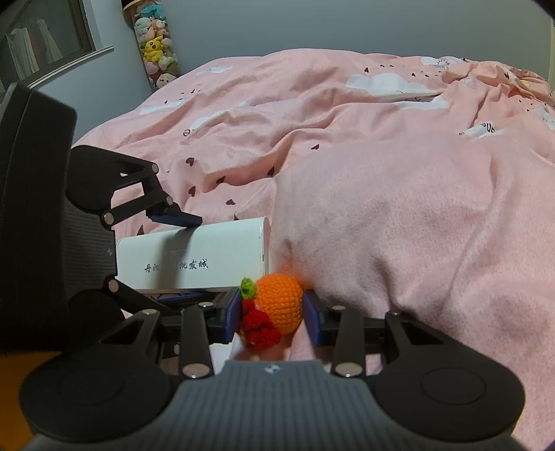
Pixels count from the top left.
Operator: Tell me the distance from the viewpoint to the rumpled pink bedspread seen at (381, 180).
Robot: 12.7 cm
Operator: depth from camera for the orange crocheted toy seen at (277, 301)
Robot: 13.4 cm
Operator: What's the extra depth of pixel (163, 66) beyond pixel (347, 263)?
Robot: 147.4 cm
